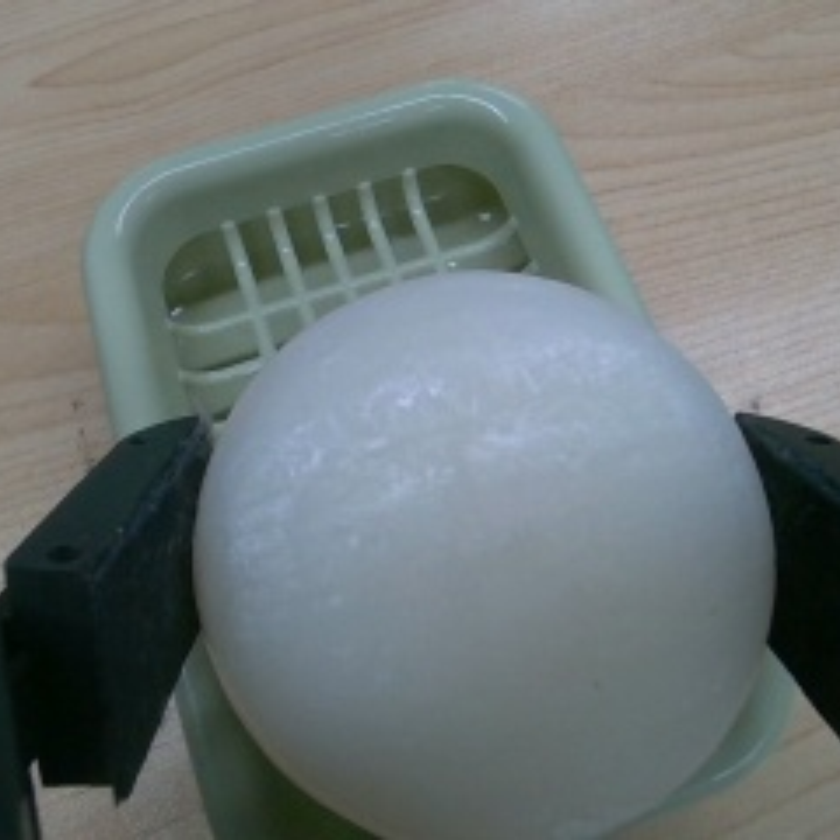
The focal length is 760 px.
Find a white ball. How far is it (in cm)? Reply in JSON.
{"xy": [484, 558], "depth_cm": 7.2}
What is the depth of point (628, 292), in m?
0.122
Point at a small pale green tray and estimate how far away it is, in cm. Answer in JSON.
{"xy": [411, 183], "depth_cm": 14.3}
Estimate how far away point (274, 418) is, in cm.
8.0
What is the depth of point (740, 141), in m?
0.168
